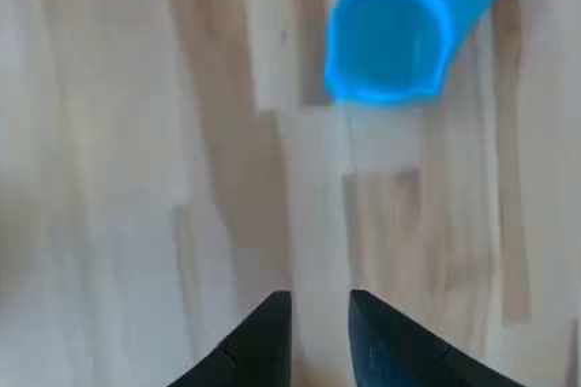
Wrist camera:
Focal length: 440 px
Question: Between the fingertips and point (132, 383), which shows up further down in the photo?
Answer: point (132, 383)

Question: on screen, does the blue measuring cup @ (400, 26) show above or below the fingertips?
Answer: above

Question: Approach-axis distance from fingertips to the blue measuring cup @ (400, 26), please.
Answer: about 5.8 inches

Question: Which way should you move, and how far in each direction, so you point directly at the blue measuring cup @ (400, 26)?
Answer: 1.9 inches right; 3.1 inches up

